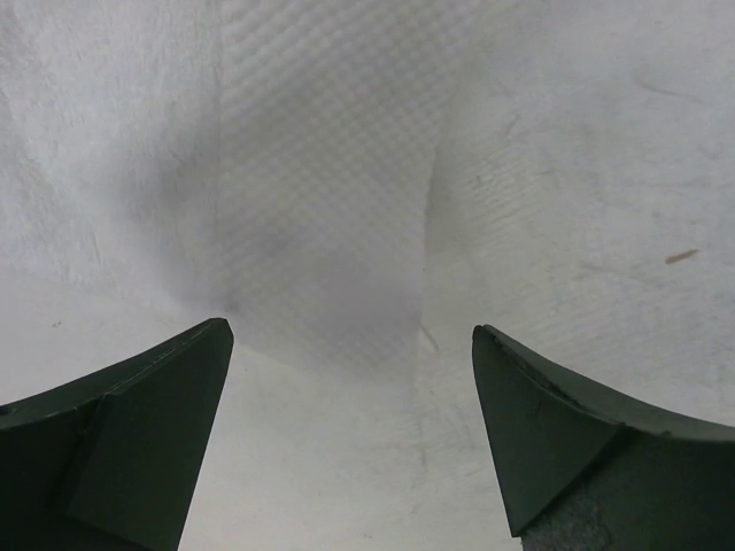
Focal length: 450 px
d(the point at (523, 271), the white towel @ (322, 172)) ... 0.09m
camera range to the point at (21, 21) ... 0.14m
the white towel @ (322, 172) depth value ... 0.17m
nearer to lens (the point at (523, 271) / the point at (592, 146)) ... the point at (592, 146)
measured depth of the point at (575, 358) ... 0.21m
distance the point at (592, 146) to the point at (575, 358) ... 0.10m
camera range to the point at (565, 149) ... 0.16m
